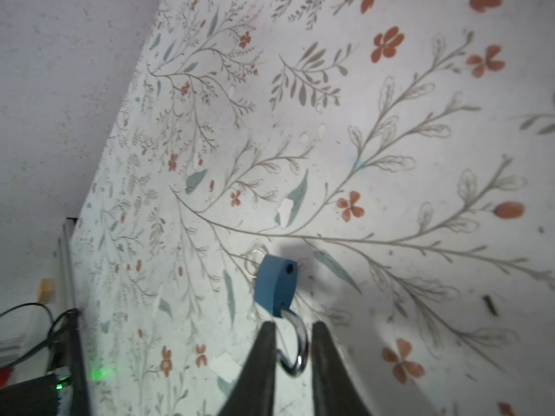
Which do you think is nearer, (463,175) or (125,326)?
(463,175)

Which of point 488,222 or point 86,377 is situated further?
point 86,377

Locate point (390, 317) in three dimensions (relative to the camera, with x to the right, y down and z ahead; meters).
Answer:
(0.047, 0.042, 0.094)

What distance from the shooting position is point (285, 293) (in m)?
0.11

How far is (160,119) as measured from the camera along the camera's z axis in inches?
11.03

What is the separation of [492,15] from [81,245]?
518 millimetres

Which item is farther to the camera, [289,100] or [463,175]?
[289,100]

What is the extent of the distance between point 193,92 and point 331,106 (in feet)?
0.55

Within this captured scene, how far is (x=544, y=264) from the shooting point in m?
0.07

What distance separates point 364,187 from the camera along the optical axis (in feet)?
0.36

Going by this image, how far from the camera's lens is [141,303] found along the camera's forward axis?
9.21 inches

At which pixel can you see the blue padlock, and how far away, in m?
[274, 287], 0.104 m

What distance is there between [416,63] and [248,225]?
0.408 feet

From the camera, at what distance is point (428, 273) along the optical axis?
8.8 centimetres

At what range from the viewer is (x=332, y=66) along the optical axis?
0.13 m

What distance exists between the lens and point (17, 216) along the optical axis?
0.44 meters

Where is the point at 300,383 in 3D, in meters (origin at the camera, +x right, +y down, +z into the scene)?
(0.012, 0.081, 0.116)

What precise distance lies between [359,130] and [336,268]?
0.217 feet
